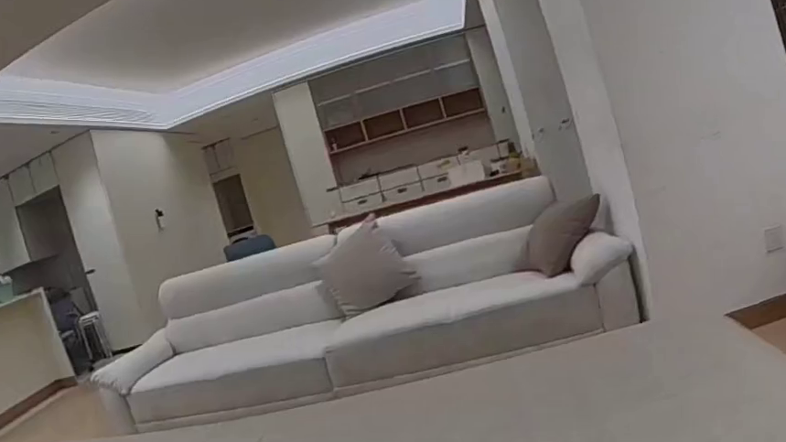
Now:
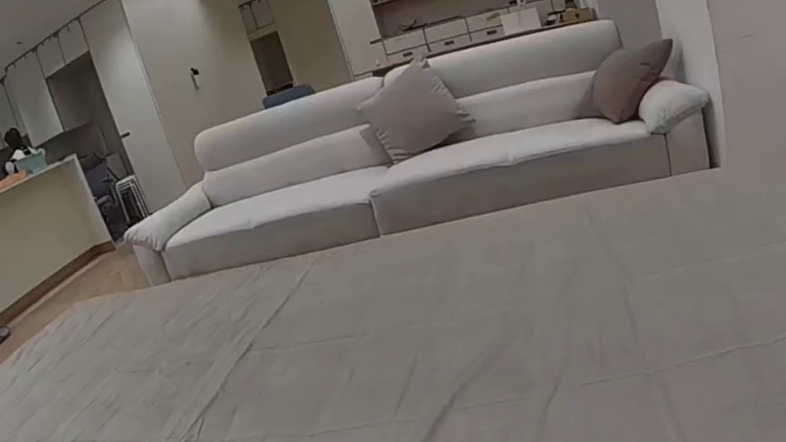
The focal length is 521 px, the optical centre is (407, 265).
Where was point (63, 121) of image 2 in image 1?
[30, 250]
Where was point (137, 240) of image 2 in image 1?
[103, 382]
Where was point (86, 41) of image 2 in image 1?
[56, 175]
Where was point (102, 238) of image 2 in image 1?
[64, 372]
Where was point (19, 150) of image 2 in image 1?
out of view
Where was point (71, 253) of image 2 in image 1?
[35, 384]
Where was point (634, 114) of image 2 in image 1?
[566, 267]
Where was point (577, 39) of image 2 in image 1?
[514, 196]
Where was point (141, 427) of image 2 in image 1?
out of view
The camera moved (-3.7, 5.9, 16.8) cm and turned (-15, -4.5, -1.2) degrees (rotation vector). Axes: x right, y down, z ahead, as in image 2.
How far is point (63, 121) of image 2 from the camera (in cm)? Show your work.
Match in image 1: (30, 250)
Lens distortion: too large to triangulate
Estimated depth ≈ 506.2 cm
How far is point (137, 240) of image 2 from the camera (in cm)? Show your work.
Match in image 1: (103, 382)
Lens distortion: too large to triangulate
Estimated depth ≈ 237.5 cm
